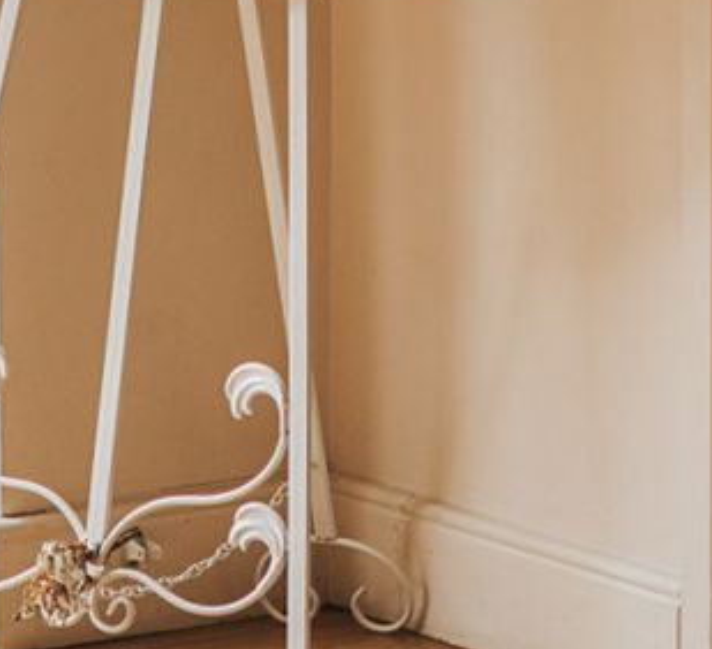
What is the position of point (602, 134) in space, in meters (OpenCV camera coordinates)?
(0.28, -0.21, 5.34)

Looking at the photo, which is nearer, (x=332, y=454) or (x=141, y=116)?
(x=141, y=116)

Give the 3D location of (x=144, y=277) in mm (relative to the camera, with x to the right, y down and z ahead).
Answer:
(-263, -59, 5868)

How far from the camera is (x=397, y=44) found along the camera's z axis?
586cm

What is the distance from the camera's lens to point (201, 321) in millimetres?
5954

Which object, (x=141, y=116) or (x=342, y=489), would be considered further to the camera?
(x=342, y=489)

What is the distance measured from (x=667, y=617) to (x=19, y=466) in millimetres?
900

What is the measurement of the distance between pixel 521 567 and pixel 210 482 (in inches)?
22.7

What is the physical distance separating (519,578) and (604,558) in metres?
0.20

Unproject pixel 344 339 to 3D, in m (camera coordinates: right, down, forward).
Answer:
(-0.01, 0.02, 6.08)

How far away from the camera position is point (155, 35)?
500cm

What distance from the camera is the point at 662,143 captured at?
5.20m

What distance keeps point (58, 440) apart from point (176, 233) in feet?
1.03

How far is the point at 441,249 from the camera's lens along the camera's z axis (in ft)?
19.0

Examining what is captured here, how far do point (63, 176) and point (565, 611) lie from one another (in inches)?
32.5

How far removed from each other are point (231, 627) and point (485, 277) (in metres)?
0.60

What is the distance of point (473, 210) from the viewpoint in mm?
5693

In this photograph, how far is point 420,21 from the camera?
19.0 ft

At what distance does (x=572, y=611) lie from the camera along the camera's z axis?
5.48m

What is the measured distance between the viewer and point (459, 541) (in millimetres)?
5765
